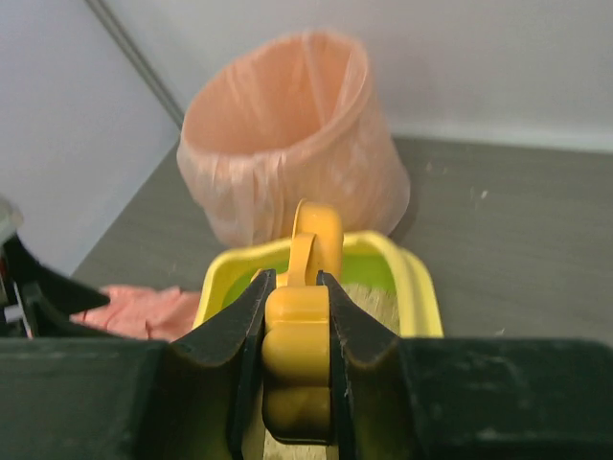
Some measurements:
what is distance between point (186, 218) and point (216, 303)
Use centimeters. 35.2cm.
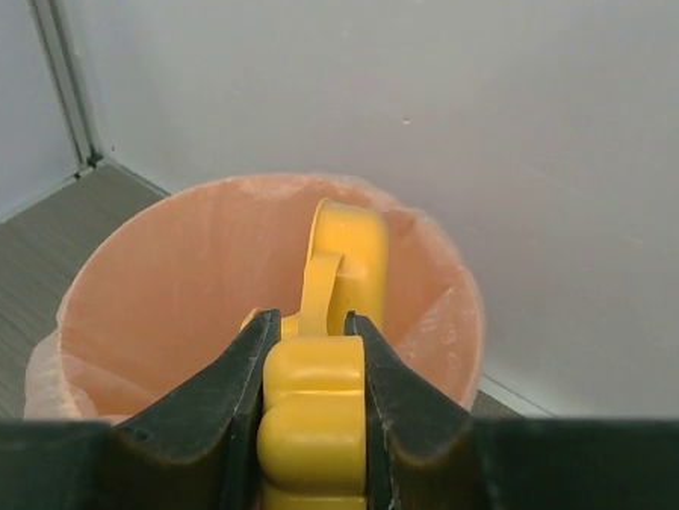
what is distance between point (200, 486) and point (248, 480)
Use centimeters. 3.1cm.
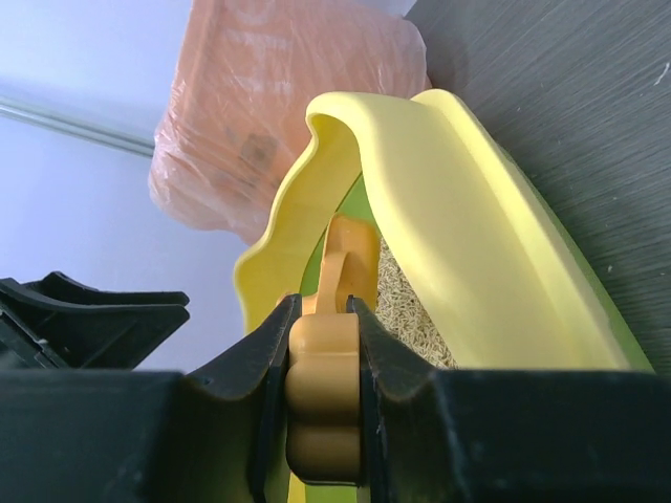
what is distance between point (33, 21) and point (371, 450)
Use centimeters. 85.0cm.
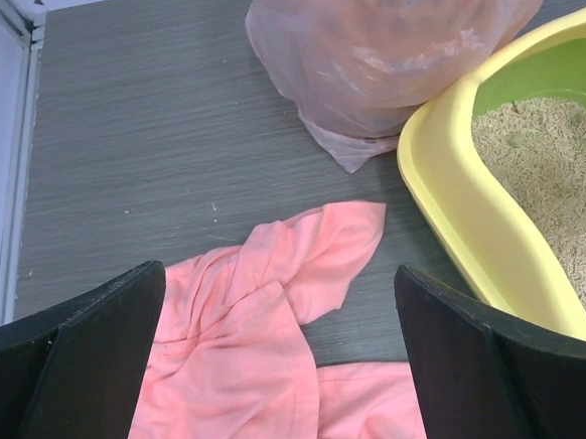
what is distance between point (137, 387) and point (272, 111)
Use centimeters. 42.9cm.
